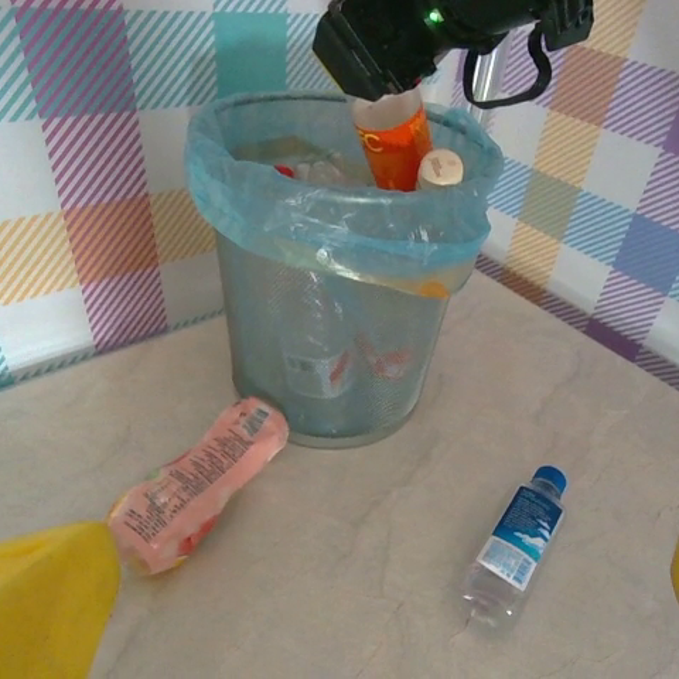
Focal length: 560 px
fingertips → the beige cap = 0.36 metres.
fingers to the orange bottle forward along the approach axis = 0.37 metres.
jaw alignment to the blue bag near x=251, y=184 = 0.09 metres left / 0.00 metres up.
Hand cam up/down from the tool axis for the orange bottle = Up.
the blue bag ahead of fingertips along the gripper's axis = 0.32 metres.
